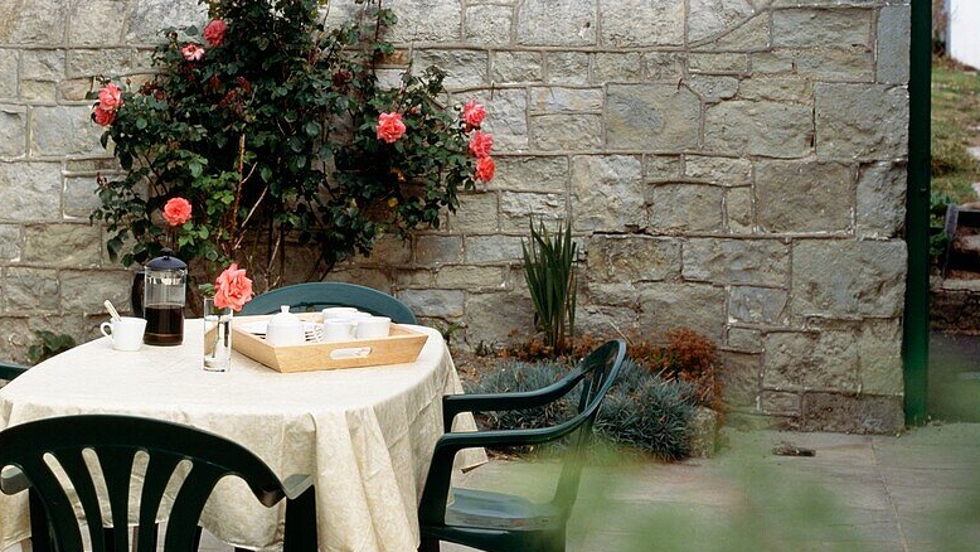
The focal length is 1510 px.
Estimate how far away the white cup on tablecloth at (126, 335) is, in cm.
412.5
